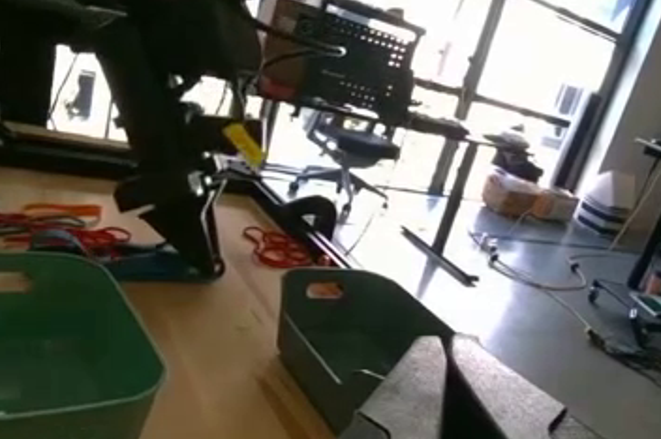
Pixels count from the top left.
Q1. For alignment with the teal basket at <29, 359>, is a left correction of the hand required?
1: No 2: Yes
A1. 2: Yes

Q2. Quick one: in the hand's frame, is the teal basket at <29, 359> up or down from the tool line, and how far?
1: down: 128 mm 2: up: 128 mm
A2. 1: down: 128 mm

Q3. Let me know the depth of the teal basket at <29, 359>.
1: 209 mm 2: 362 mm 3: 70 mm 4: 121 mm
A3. 2: 362 mm

